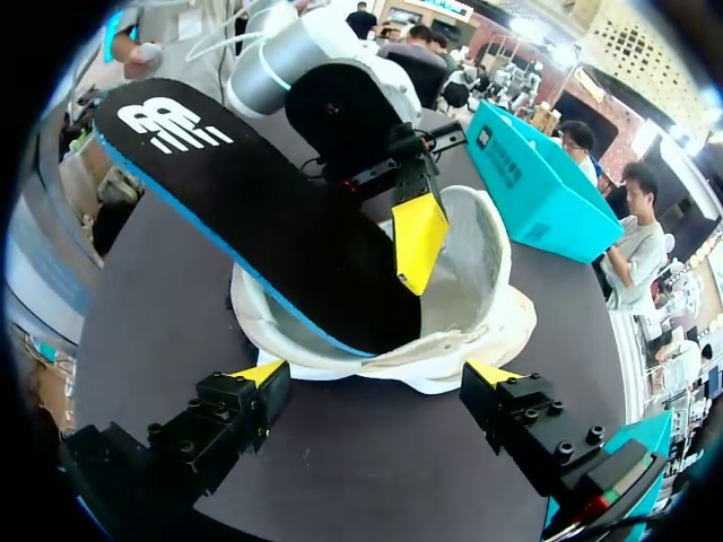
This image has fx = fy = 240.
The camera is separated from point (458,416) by 7.8 in.
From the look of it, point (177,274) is 7.9 in from the camera.
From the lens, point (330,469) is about 6.0 in away.
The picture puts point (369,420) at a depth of 7.2 in.
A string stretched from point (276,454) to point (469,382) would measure 6.7 in.
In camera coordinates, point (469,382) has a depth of 4.0 in.
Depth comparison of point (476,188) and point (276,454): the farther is point (476,188).
